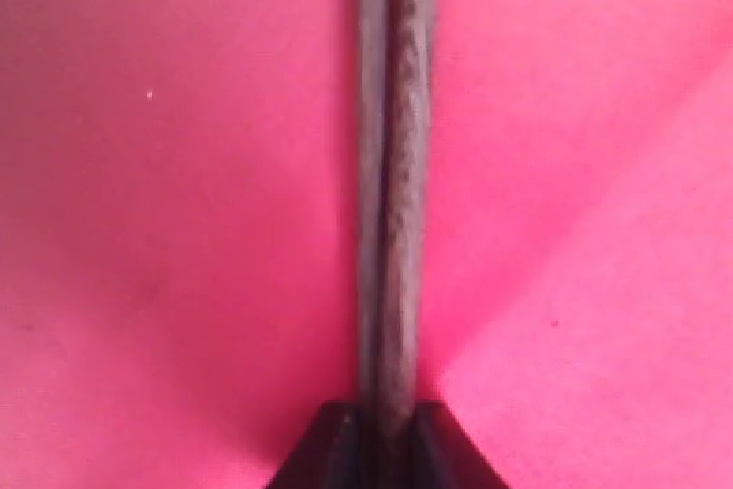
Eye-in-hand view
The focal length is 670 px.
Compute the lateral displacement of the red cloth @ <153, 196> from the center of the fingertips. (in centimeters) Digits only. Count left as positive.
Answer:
+3.8
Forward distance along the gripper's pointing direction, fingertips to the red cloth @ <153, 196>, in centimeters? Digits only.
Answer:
0.9
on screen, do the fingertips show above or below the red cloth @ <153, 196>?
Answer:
below
